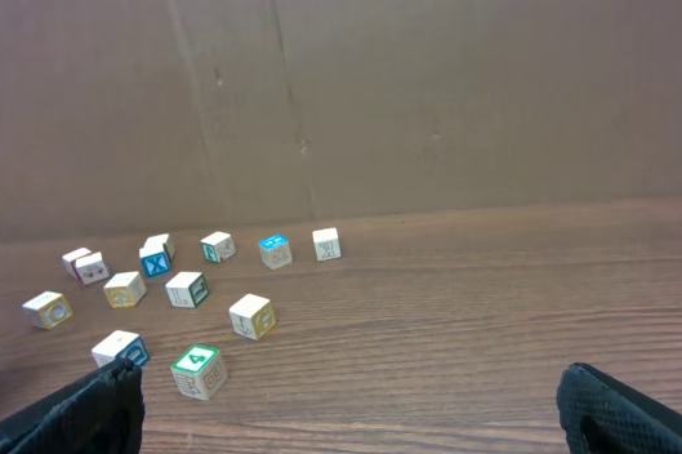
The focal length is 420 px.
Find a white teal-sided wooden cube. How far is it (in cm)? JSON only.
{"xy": [199, 368], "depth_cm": 33.4}
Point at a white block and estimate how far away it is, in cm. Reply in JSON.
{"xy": [253, 316], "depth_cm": 39.4}
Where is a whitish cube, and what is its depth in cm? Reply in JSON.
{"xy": [47, 308], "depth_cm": 46.4}
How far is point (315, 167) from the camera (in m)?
0.621
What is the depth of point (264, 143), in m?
0.615
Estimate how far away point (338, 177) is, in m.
0.624
